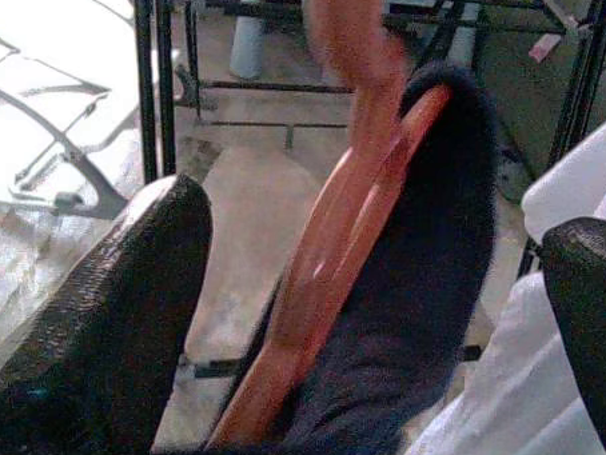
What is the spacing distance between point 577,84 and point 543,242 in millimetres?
767

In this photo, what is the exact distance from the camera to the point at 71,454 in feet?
0.20

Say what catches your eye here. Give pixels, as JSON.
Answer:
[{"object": "dark garment", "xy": [431, 254]}, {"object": "orange hanger", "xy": [339, 240]}]

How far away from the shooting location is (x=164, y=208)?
88 millimetres

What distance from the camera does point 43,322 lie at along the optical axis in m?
0.06

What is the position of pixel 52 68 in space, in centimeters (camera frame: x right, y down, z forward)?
(-60.1, -38.2, 132.9)

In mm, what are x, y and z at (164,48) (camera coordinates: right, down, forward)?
(-165, -214, 655)

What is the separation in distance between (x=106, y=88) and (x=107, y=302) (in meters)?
1.37

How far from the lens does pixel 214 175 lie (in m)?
1.18

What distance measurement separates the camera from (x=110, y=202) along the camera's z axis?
977 mm

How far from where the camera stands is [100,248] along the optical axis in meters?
0.07

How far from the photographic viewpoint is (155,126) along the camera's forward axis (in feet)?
2.30

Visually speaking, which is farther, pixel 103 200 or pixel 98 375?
pixel 103 200

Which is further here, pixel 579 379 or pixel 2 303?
pixel 2 303

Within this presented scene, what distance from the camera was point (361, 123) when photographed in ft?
0.36

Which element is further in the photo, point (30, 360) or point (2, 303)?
point (2, 303)

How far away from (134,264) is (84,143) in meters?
0.95
